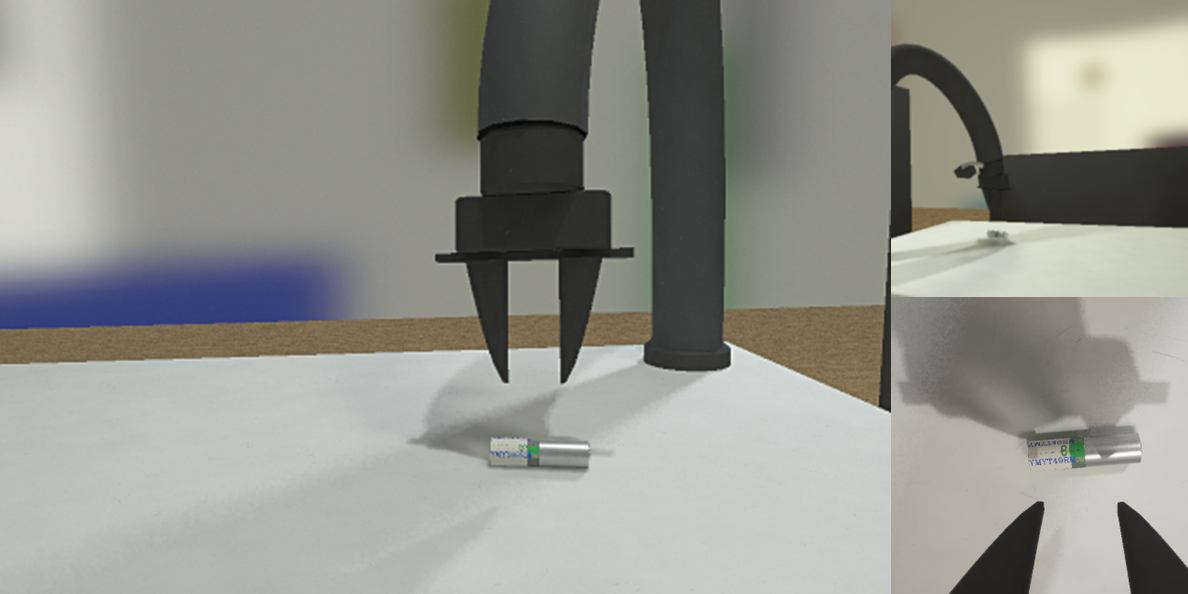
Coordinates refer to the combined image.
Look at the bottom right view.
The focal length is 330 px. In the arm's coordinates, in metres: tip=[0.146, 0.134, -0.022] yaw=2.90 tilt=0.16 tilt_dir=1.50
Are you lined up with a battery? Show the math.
Battery: pixel (1085, 451)
Spot straight below the gripper: (1079, 461)
Gap right in the picture ~ 0.003 m
Gap up in the picture ~ 0.006 m
Picture right, in the arm's axes = (cos(yaw), sin(yaw)) = (cos(2.90), sin(2.90)) = (-0.971, 0.239)
Picture up, in the arm's axes = (-sin(yaw), cos(yaw)) = (-0.239, -0.971)
Move = gap right * picture right + gap up * picture up = 0.003 * (-0.971, 0.239) + 0.006 * (-0.239, -0.971) = (-0.004, -0.005) m
New position = tip + move = (0.146, 0.134) + (-0.004, -0.005) = (0.142, 0.129) m
Length of the move = sqrt((-0.004)**2 + (-0.005)**2) = 0.006 m
Lined up (within 0.02 m)? 0.006 < 0.02, so yes
